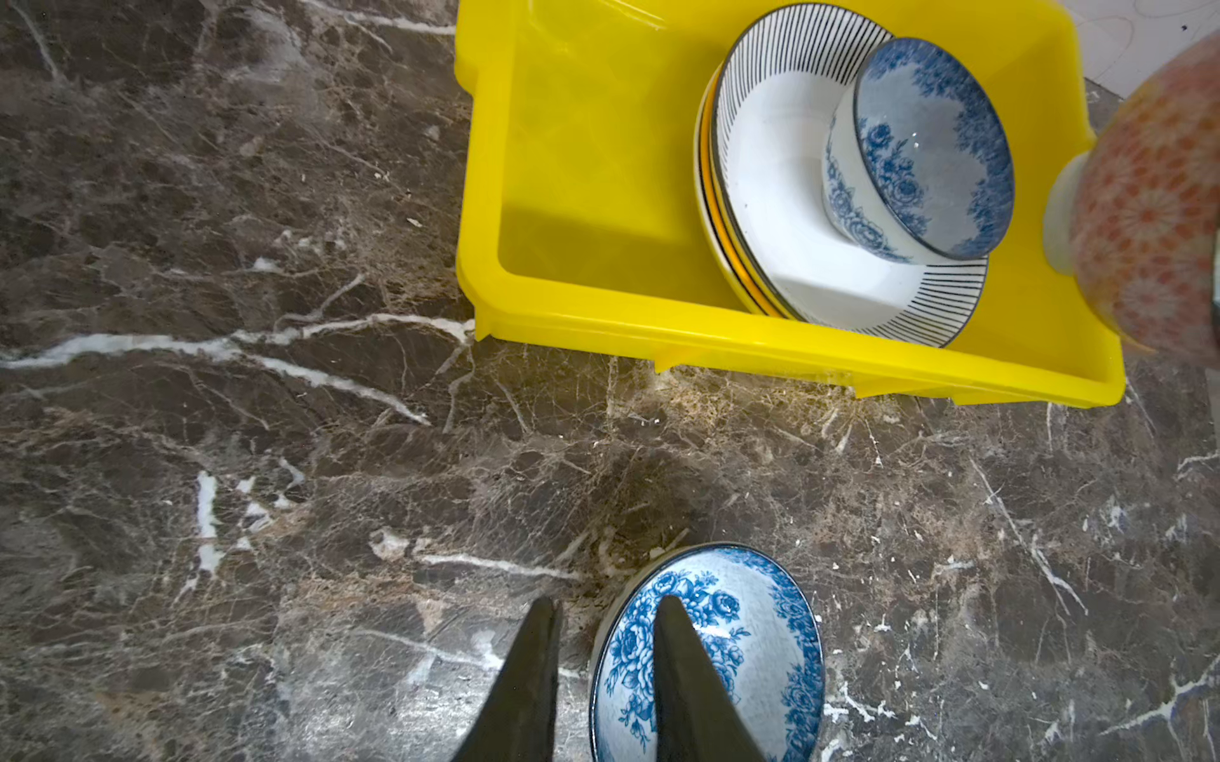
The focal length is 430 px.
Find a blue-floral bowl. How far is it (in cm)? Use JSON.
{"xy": [917, 167], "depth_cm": 27.4}
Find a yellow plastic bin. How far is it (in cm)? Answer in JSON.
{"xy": [586, 265], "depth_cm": 24.5}
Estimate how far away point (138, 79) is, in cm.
19.3
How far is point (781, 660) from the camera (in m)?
0.217
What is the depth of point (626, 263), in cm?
25.3
